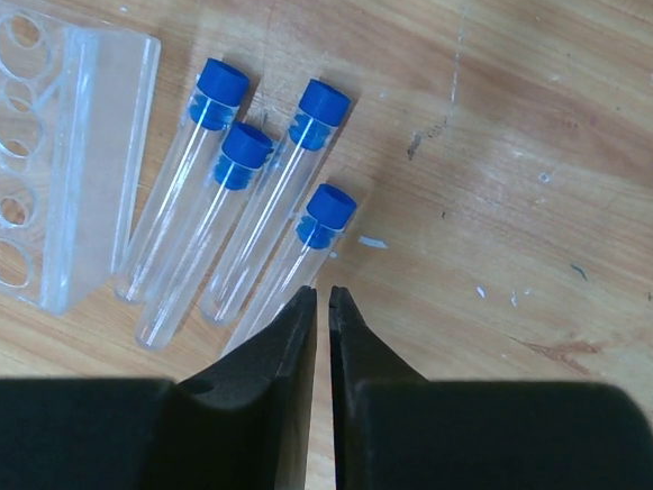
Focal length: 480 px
I need to know which is nearer the camera, point x=238, y=402 or point x=262, y=237.
=> point x=238, y=402
How far away from the viewer does point x=649, y=391 sit? [millimetres]
=> 158 mm
From where this photo was taken, how far away is point x=326, y=395? [millimetres]
=> 175 mm
In terms of depth, which comes first from the camera: point x=560, y=323 or point x=289, y=361?
=> point x=289, y=361
point x=330, y=472 further than 400 mm from cam
True or false?
=> false
Can you estimate how far point x=238, y=402 is from point x=326, y=395? [millimetres]
=> 117 mm
